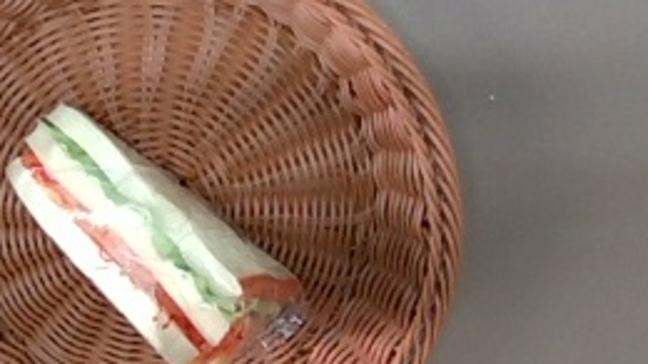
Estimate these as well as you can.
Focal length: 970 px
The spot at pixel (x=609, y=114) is 0.0 in above the table.
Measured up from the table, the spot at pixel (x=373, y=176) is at 0.6 in.
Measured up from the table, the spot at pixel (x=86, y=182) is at 2.6 in.
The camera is 19.3 in above the table.
